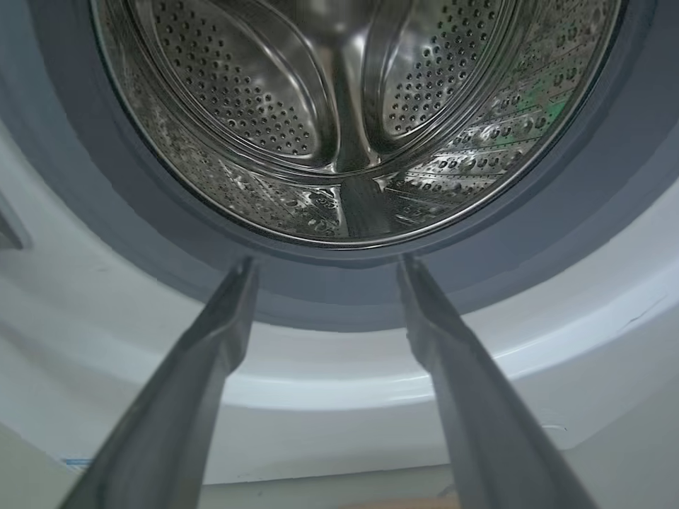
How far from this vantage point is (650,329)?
0.26m

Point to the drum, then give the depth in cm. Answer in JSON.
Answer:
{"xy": [338, 106], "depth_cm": 53.0}

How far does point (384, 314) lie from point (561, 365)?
0.517 feet

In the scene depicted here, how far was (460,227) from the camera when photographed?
28.9 centimetres

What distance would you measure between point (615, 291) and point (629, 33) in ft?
0.56

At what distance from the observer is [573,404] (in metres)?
0.35

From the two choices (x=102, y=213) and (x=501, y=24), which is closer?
(x=102, y=213)

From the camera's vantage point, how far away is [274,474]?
42.7cm

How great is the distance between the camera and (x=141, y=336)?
0.25 m

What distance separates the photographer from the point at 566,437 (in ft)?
1.40

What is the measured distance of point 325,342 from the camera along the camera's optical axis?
0.28m

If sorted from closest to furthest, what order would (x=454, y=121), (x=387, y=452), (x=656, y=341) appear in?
(x=656, y=341) → (x=387, y=452) → (x=454, y=121)

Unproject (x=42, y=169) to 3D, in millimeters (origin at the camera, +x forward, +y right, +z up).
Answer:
(159, -141, 40)

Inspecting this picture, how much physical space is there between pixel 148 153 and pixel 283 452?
1.057 ft

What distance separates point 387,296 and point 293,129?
0.39 metres

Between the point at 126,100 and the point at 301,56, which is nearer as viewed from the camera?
the point at 126,100

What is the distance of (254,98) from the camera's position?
1.691 feet

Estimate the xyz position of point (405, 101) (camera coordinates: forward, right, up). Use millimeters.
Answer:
(538, 103, 239)
